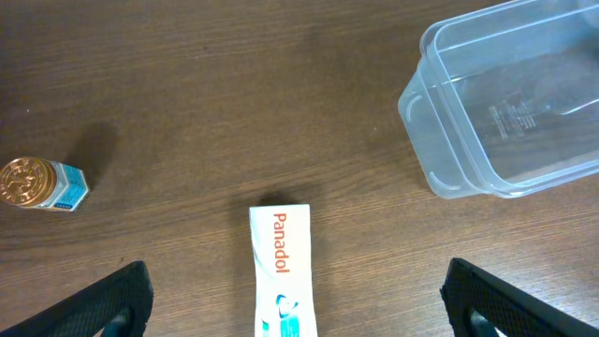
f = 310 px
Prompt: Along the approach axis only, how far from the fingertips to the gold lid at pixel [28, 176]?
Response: approximately 133mm

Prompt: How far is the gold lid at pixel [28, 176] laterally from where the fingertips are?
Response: left 209mm

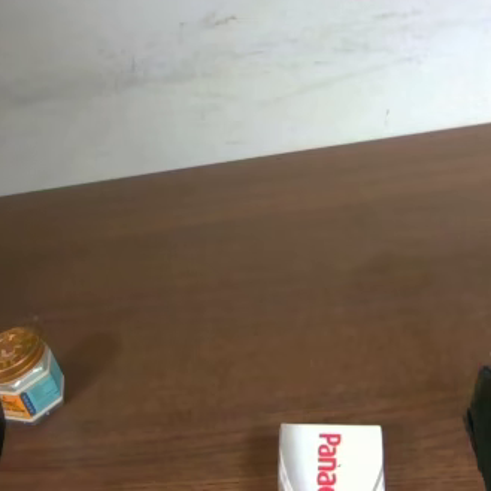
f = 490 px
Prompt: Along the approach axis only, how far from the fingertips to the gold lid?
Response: approximately 159mm

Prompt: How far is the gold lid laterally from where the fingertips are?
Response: left 140mm

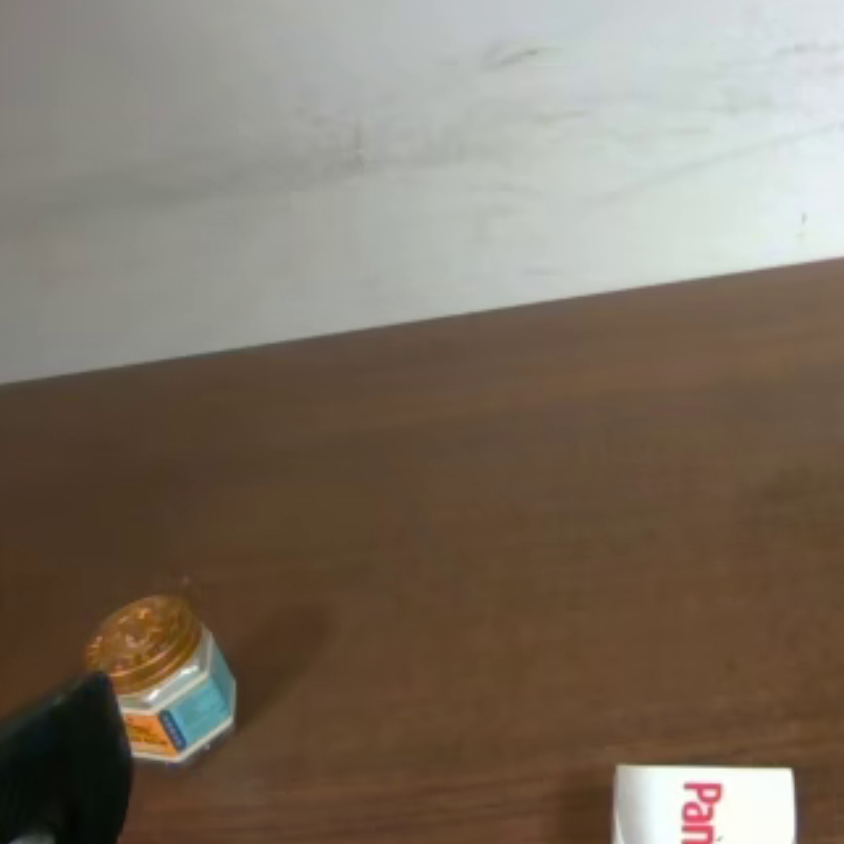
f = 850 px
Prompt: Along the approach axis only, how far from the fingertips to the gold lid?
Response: approximately 156mm

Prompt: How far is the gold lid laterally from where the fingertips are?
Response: left 139mm

